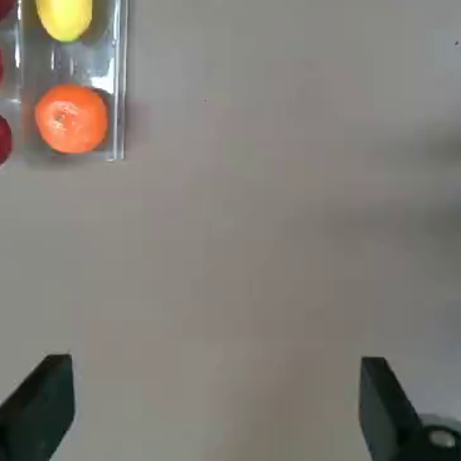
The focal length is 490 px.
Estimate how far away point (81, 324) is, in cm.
64.0
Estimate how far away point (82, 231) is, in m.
0.613
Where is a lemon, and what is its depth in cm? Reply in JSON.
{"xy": [66, 0], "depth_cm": 48.5}
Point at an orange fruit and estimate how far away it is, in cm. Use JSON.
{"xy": [73, 119], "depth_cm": 50.8}
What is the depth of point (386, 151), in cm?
57.9
